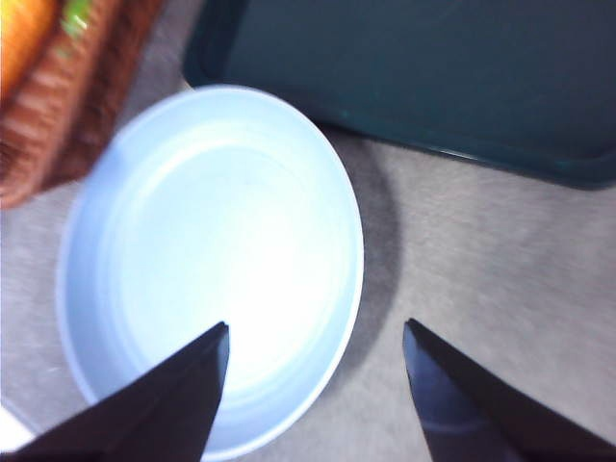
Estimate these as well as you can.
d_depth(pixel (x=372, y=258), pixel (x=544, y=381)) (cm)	3.8
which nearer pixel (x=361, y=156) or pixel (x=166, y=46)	pixel (x=361, y=156)
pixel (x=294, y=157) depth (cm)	24.9
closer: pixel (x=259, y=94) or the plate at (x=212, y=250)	pixel (x=259, y=94)
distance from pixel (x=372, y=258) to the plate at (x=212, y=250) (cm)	10.0
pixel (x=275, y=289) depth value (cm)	24.0
